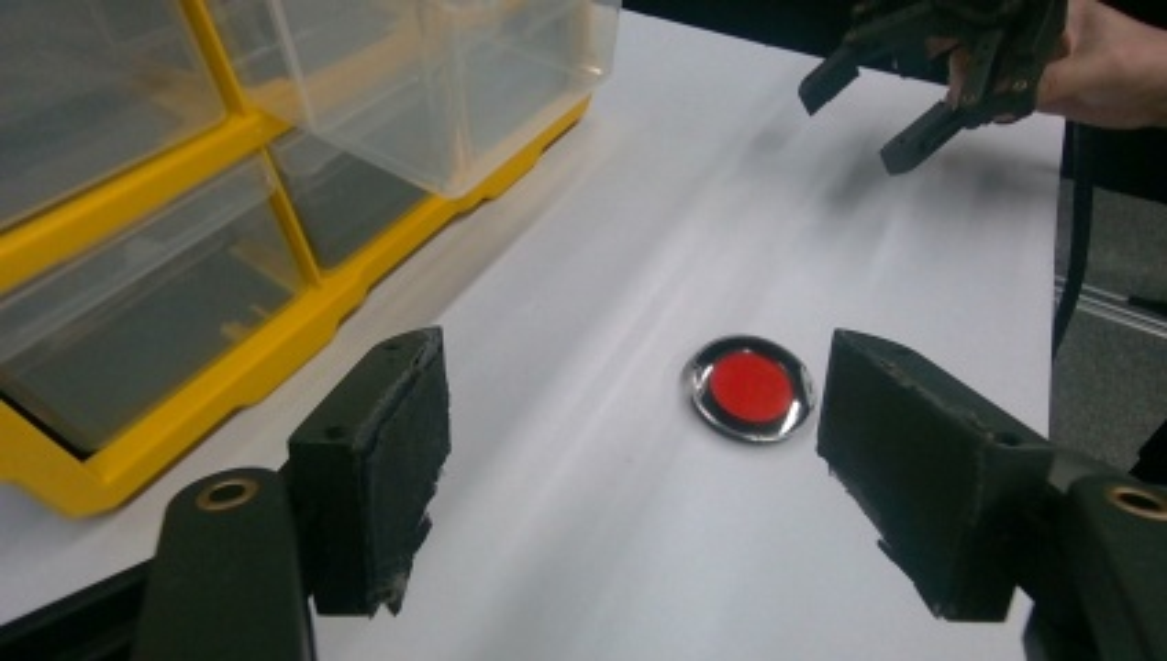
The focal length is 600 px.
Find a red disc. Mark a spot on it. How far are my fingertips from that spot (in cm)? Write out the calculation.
Where the fingertips would meet: pixel (634, 370), depth ≈ 11.4 cm
Red disc: pixel (752, 389), depth ≈ 29.6 cm
Ahead = object depth − fingertip depth = 29.6 − 11.4 = 18.2 cm
Right of the fingertips ≈ 7.4 cm
Down from the fingertips ≈ 2.2 cm
Total distance = √(ahead² + right² + down²) = √(18.2² + 7.4² + 2.2²) = 19.8 cm
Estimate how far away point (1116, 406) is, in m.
1.082
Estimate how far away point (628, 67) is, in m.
0.519
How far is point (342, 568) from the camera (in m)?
0.070
